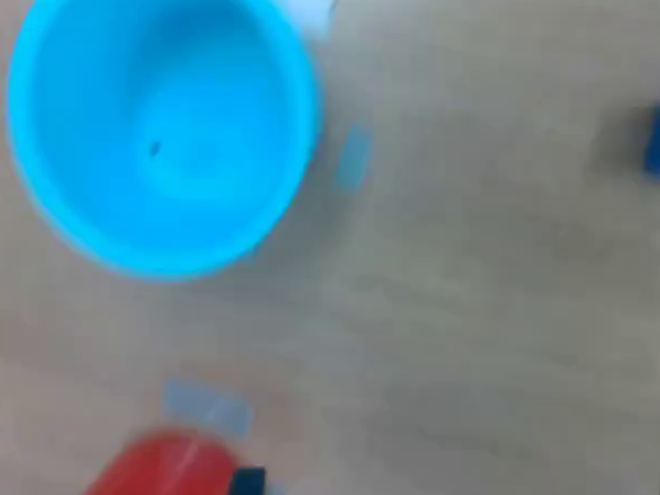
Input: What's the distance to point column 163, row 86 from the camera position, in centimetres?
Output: Around 27.8 centimetres
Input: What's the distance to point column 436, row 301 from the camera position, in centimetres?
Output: Around 28.9 centimetres
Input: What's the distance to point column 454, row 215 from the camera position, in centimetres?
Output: Around 27.9 centimetres
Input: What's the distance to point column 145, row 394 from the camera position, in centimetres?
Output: Around 32.3 centimetres
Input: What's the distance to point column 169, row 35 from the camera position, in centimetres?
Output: Around 26.5 centimetres
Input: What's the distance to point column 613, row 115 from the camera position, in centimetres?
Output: Around 26.1 centimetres
